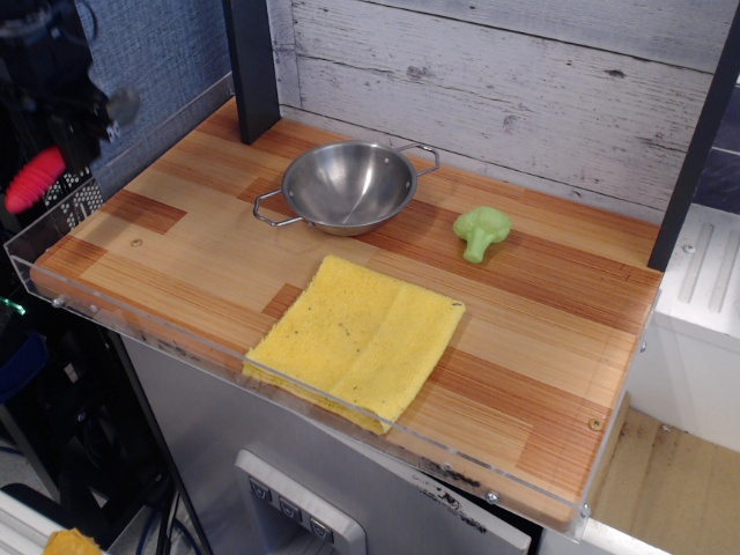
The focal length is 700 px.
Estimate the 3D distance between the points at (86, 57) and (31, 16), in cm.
5.4
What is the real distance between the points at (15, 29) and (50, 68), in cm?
3.6
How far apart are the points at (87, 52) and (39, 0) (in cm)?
4.4
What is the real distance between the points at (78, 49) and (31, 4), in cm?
4.9
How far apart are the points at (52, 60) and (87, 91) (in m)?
0.026
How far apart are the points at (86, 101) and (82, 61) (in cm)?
4.1
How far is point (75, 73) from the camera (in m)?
0.449
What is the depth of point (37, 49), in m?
0.417
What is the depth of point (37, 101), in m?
0.458
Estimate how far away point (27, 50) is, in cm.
41.2
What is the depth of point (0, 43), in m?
0.417
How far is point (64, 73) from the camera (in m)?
0.443
